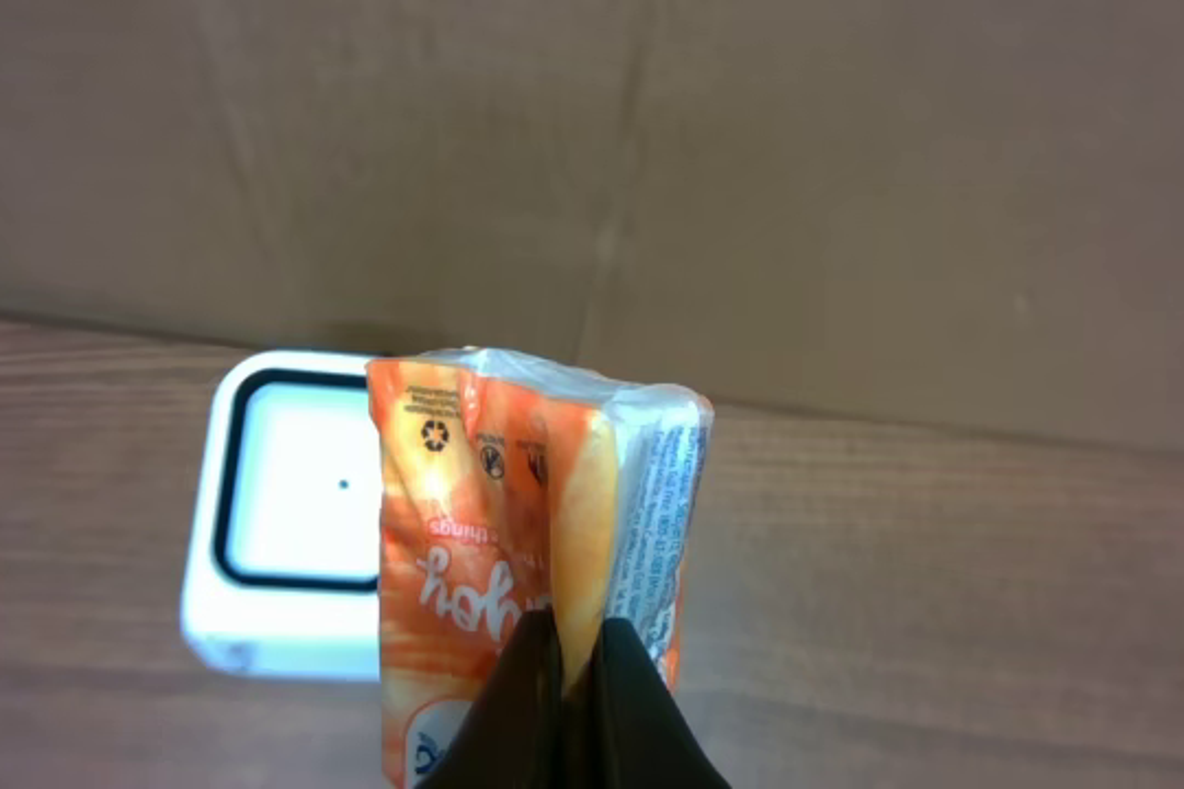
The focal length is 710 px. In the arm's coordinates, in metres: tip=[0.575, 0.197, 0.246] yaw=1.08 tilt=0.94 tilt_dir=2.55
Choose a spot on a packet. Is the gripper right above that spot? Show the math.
Packet: pixel (540, 452)
Going straight down, the gripper lands at: (512, 744)
Error right in the image ≈ -0.008 m, ignoring height (the point only appears right of the landing spot because of the viewpoint)
Error up in the image ≈ 0.023 m
Image right, in the arm's axes = (cos(yaw), sin(yaw)) = (cos(1.08), sin(1.08)) = (0.471, 0.882)
Image up, in the arm's axes = (-sin(yaw), cos(yaw)) = (-0.882, 0.471)
Move = error right · image right + error up · image up = -0.008 · (0.471, 0.882) + 0.023 · (-0.882, 0.471) = (-0.024, 0.004) m
Target = tip + move = (0.575, 0.197) + (-0.024, 0.004) = (0.551, 0.201) m
Length of the move = √((-0.024)² + 0.004²) = 0.024 m
Lined up (within 0.02 m)? 0.024 ≥ 0.02, so no
